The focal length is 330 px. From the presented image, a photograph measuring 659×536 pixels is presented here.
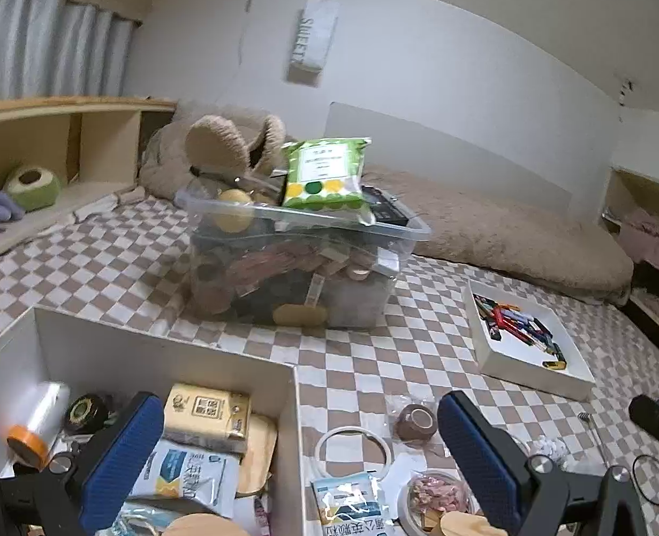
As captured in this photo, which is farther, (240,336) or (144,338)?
(240,336)

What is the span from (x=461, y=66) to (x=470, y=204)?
0.593 metres

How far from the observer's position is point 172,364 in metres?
0.253

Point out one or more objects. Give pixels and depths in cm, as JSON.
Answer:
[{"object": "tan carton", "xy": [207, 415], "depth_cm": 23.3}, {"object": "tape roll", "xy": [36, 423], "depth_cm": 17.8}, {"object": "blue-white sachet", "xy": [183, 477], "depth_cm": 17.7}]

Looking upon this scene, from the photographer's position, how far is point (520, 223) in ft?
3.259

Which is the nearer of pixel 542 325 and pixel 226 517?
pixel 226 517

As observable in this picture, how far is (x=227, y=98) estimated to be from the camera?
111.9 cm

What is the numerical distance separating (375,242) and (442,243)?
21.68 inches

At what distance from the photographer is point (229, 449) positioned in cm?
22.6

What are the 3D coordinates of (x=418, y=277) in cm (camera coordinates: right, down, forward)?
(22.7, 2.2, 81.2)

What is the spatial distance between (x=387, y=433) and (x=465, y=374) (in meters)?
0.216

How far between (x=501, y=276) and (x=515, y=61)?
36.53 inches

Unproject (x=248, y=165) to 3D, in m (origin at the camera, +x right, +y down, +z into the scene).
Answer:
(-0.109, -0.143, 0.429)

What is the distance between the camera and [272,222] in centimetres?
43.8

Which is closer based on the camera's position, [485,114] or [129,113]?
[129,113]

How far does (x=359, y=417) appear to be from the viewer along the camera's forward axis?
1.197ft

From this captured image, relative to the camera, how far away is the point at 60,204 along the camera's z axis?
2.074 ft

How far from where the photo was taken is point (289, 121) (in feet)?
3.808
